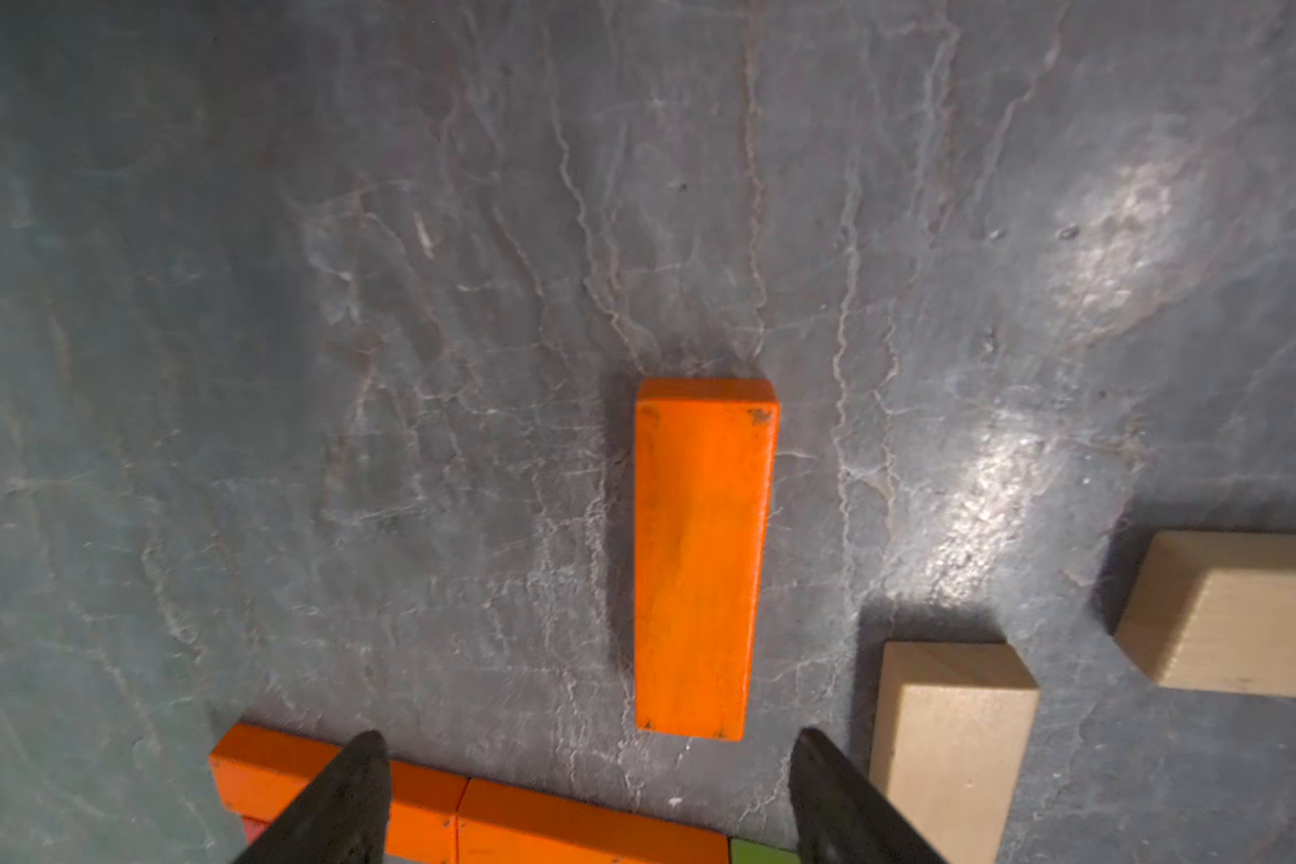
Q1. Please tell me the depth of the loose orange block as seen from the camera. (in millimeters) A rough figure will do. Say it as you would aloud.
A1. one hundred twenty-seven millimetres

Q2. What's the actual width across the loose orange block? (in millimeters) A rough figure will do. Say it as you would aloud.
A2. twenty-nine millimetres

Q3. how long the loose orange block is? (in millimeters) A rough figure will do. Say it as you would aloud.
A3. ninety-one millimetres

